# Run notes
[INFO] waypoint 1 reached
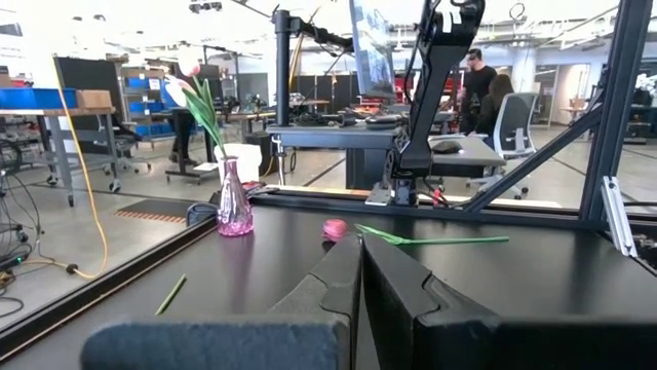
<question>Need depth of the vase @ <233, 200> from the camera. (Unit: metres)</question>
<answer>0.62</answer>
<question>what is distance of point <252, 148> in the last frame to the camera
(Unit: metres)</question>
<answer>3.23</answer>
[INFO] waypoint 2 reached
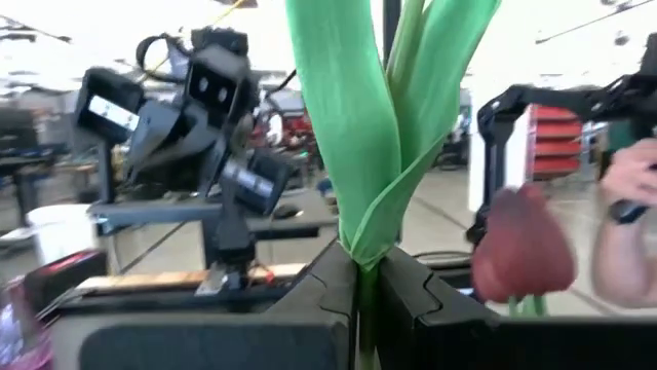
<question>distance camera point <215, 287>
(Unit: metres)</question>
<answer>0.75</answer>
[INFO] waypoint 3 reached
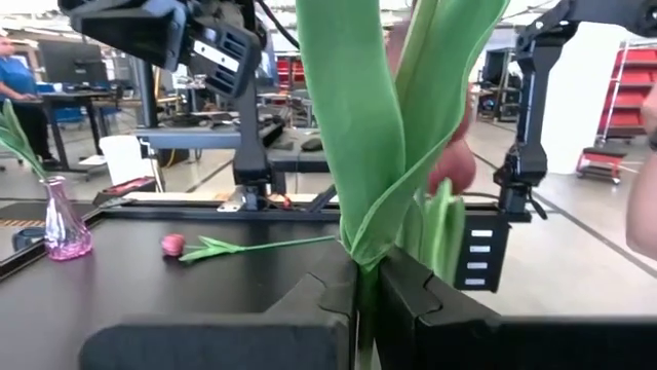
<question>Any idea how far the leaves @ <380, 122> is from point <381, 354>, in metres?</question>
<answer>0.06</answer>
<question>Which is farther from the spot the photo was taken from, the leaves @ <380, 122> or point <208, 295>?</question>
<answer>point <208, 295></answer>
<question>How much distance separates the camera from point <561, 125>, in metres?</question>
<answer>3.95</answer>
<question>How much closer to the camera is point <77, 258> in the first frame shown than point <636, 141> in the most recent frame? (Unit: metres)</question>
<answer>2.15</answer>
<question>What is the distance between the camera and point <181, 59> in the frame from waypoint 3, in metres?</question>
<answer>0.29</answer>
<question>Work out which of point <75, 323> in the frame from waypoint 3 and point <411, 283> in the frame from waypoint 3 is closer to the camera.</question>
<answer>point <411, 283> in the frame from waypoint 3</answer>
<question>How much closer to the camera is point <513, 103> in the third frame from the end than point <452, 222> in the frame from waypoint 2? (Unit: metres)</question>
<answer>1.17</answer>
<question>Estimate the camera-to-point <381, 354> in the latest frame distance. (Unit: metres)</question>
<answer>0.08</answer>
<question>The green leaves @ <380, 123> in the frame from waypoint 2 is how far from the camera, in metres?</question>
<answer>0.08</answer>
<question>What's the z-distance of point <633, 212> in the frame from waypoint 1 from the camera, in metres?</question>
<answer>0.68</answer>
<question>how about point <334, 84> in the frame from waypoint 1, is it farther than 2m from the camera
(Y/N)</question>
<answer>Y</answer>
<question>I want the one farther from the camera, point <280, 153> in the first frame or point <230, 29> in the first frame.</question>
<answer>point <230, 29> in the first frame</answer>
